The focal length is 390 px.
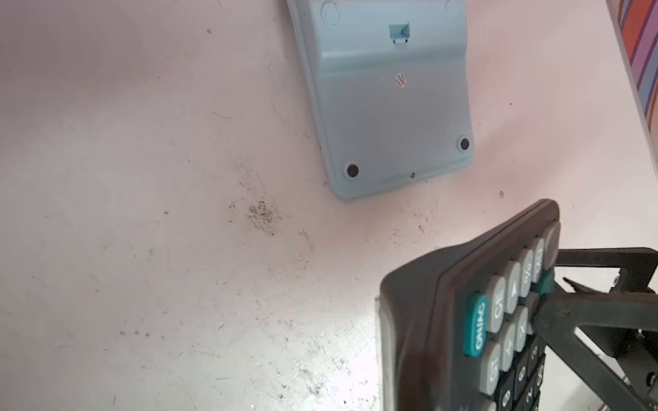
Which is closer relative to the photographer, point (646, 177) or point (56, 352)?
point (56, 352)

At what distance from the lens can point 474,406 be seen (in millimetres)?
99

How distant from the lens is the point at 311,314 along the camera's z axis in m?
0.263

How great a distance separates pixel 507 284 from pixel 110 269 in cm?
20.8

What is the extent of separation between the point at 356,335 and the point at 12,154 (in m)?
0.201

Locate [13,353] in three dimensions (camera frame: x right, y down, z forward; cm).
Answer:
(-14.9, 7.0, 22.3)

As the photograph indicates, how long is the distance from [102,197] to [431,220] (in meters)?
0.201

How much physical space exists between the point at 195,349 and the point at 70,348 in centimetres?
5.6

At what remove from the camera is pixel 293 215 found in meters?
0.264

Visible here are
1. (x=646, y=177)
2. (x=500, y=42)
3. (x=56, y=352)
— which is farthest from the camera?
(x=646, y=177)

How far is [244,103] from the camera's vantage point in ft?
0.854

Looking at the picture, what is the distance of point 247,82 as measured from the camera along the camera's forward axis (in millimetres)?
261

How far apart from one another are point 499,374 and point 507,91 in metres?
0.264

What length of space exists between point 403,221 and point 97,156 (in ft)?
0.592

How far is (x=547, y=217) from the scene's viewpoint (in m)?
0.152

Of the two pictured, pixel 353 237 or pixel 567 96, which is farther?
pixel 567 96

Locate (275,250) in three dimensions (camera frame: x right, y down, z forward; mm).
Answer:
(-31, 28, 260)

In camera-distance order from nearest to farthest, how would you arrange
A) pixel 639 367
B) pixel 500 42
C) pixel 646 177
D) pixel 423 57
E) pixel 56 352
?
pixel 639 367, pixel 56 352, pixel 423 57, pixel 500 42, pixel 646 177

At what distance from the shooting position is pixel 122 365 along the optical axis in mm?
234

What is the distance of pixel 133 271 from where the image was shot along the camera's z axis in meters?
0.239

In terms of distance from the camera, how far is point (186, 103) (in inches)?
9.90

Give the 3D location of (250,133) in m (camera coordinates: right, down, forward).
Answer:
(-0.044, -0.039, 0.260)

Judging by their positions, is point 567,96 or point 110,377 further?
point 567,96
